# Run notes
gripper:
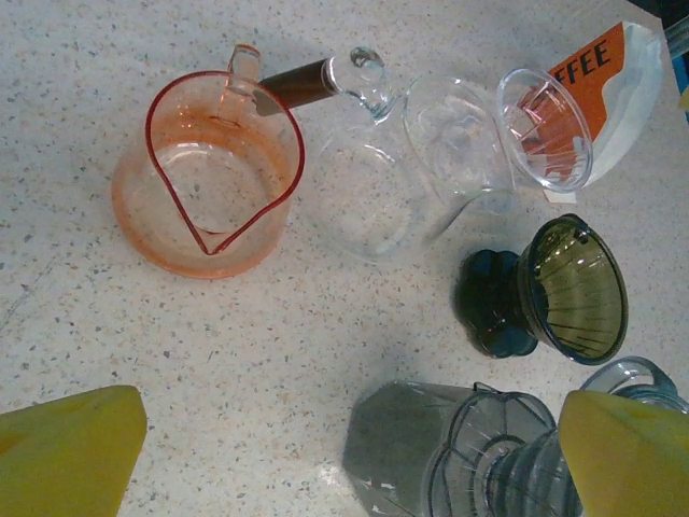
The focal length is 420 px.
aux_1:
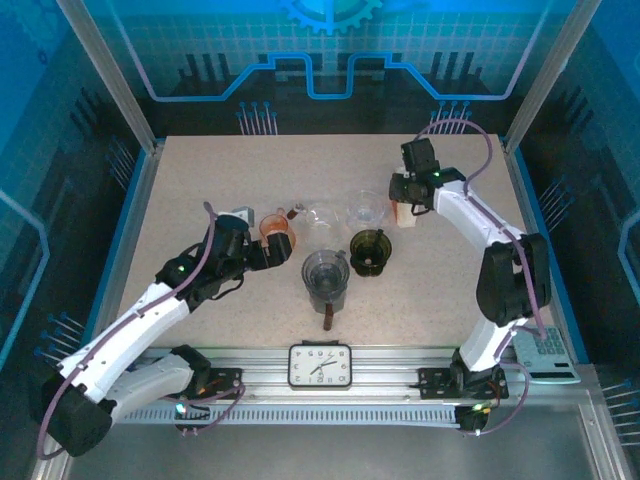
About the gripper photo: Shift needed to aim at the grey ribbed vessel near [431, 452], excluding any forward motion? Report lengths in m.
right: 0.039 m, then down: 0.102 m
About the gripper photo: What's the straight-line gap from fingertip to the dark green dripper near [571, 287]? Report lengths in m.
~0.309 m
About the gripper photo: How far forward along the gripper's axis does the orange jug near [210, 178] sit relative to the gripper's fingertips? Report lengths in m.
~0.203 m
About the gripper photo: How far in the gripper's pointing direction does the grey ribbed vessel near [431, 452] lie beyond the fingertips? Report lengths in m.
~0.070 m
